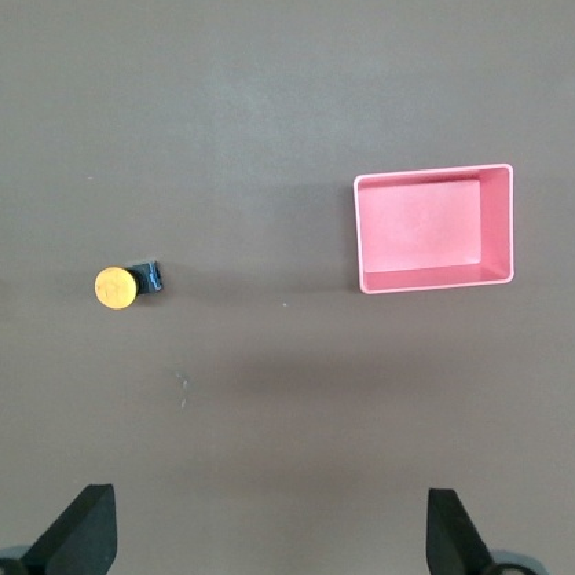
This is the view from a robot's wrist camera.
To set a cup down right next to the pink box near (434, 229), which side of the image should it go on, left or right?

Right

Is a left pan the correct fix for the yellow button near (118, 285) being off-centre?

Yes

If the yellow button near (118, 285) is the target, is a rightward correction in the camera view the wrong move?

Yes

